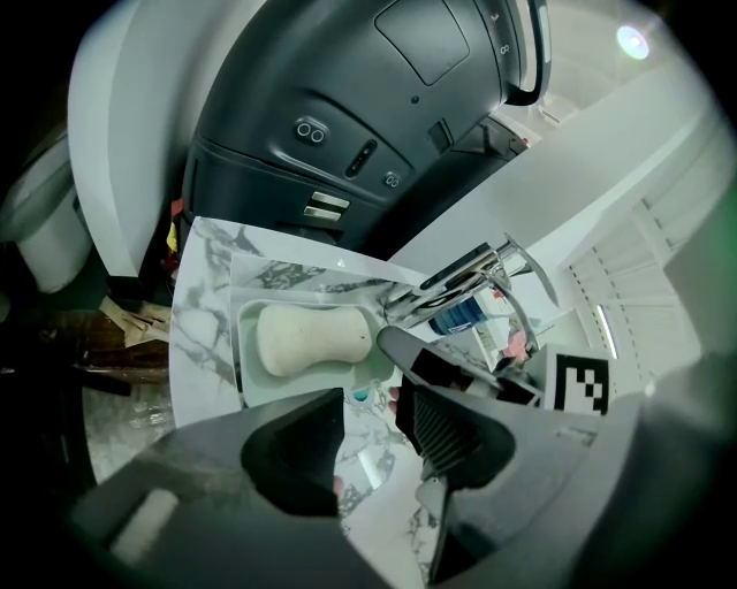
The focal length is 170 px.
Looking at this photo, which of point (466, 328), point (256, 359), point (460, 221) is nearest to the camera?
point (256, 359)

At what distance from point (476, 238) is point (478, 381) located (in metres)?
0.46

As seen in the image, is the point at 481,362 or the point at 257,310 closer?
the point at 257,310

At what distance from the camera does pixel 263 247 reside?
104 mm

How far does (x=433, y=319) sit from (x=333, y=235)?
34.8cm

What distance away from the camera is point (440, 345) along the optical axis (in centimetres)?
38.5

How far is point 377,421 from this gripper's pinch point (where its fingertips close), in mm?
226

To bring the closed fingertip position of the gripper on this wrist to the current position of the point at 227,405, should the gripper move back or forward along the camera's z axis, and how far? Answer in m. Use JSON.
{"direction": "back", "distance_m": 0.056}

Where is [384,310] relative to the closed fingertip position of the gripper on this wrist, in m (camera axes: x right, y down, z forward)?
(0.005, -0.040, 0.115)

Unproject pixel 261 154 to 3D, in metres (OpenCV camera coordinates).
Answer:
(-0.175, -0.228, 0.196)

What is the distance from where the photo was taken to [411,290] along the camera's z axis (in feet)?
0.69

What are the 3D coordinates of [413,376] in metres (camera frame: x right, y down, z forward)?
(0.027, 0.051, 0.109)

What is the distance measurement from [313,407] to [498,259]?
0.19 meters

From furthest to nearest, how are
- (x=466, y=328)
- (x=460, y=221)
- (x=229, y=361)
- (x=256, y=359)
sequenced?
(x=460, y=221)
(x=466, y=328)
(x=256, y=359)
(x=229, y=361)

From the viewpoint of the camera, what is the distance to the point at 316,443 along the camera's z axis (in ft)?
0.26

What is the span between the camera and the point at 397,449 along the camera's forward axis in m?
0.26

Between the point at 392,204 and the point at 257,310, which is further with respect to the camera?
the point at 392,204

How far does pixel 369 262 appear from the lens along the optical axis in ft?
0.61

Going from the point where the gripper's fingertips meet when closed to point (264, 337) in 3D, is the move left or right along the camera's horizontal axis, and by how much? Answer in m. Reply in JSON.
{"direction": "left", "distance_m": 0.089}

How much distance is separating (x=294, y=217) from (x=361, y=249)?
0.32 m

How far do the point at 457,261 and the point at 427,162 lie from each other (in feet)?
1.22

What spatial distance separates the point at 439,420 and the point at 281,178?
0.38m

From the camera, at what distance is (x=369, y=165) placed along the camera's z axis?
1.007 ft

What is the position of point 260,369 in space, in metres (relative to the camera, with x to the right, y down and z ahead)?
(-0.085, 0.053, 0.112)

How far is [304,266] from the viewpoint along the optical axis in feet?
0.41

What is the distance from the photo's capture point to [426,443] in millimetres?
91

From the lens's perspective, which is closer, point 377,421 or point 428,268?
point 377,421
